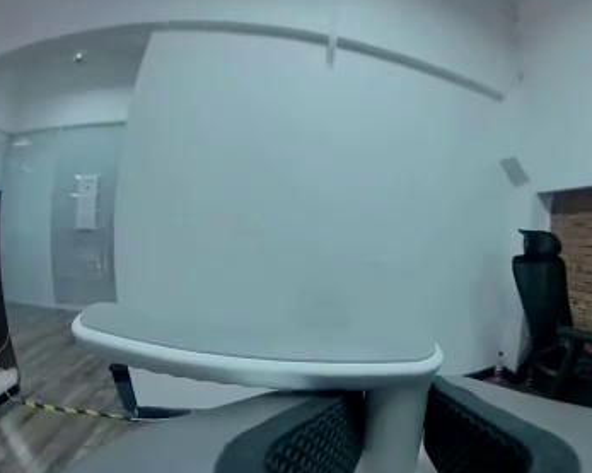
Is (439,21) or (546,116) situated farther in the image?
(439,21)

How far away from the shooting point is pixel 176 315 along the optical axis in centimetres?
128.4

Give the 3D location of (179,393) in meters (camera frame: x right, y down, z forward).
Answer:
(-0.665, 0.801, 1.283)

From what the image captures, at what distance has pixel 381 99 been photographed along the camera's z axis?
1306 millimetres

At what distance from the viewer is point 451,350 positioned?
132.1 centimetres

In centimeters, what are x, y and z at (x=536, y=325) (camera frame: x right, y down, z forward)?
(107.7, 42.0, 79.6)

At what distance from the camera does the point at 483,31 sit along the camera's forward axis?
126.7 cm

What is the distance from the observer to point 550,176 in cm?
107.7

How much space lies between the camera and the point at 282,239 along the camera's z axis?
1297 mm

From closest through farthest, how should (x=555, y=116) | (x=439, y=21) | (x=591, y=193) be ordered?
(x=591, y=193) < (x=555, y=116) < (x=439, y=21)

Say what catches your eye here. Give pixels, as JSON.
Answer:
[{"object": "handle stem", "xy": [393, 449]}]

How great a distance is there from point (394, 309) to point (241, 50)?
5.373 feet

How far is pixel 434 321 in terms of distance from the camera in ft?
4.320

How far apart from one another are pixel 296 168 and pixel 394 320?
970mm

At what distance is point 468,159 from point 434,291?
86.7 centimetres

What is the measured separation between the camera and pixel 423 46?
4.137 feet

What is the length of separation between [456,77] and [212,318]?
1988 millimetres

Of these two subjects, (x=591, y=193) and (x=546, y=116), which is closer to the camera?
(x=591, y=193)
